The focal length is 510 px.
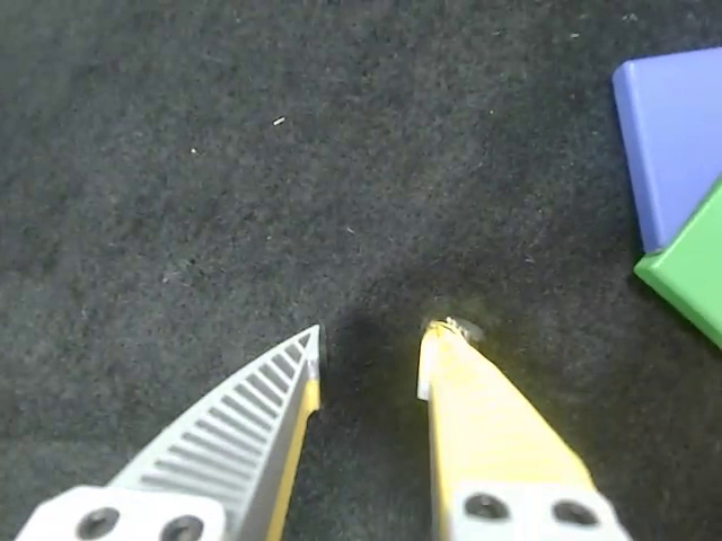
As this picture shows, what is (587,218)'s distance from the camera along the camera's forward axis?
0.132m

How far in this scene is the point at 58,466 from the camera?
140 mm

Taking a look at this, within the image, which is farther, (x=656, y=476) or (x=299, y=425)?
(x=656, y=476)

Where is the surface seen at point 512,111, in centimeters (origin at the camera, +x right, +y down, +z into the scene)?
(4.2, -3.9, 13.3)

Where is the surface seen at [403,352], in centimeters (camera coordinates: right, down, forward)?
(1.4, 2.3, 13.5)

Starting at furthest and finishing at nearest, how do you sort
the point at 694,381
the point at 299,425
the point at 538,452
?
the point at 694,381 > the point at 299,425 > the point at 538,452

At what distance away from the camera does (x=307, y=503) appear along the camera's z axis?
0.137m

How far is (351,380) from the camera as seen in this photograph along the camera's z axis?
5.34 inches

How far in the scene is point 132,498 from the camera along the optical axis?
7.3 centimetres

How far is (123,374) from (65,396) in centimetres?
1.7

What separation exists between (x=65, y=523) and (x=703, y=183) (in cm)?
14.6

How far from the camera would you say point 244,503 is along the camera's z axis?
7.6 centimetres

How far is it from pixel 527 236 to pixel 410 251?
30mm

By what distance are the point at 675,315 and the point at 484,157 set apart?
0.206ft

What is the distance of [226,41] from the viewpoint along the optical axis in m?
0.136

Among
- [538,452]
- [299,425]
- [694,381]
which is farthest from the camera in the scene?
[694,381]

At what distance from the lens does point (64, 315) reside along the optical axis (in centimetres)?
14.0

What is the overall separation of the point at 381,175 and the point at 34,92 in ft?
0.317

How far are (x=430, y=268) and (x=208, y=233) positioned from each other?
0.060m

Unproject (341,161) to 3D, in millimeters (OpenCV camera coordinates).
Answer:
(-2, -27, 135)

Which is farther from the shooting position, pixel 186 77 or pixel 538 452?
pixel 186 77

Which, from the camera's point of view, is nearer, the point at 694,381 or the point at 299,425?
the point at 299,425

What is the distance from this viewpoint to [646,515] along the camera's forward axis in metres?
0.132
